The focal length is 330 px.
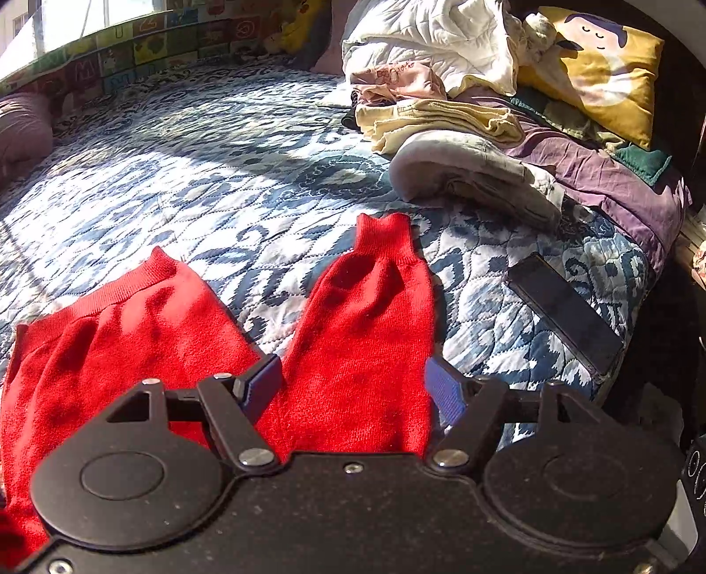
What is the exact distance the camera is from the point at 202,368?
0.242 metres

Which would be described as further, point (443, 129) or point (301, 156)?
point (301, 156)

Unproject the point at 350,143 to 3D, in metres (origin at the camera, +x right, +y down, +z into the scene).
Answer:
(-0.008, -0.264, 0.576)

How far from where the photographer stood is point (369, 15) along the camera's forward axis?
71.8cm

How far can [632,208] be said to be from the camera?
1.430 feet

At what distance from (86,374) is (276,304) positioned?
8.05 inches

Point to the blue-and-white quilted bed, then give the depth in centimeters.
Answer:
(198,168), 50.4 centimeters

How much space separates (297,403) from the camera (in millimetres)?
229

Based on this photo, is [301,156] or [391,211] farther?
[301,156]

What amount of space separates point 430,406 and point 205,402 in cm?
19.3

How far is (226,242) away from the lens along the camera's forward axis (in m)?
0.367

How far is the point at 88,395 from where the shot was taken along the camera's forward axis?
206mm

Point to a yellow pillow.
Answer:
[595,74]

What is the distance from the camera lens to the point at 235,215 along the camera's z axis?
16.07 inches

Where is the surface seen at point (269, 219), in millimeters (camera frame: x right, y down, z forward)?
(-107, -83, 401)

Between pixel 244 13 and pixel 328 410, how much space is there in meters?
1.845

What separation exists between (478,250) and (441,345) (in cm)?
14.8

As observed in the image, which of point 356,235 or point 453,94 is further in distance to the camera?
point 453,94

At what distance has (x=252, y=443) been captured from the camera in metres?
0.063

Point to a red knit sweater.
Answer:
[132,335]

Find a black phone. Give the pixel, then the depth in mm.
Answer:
(564,309), 307 mm
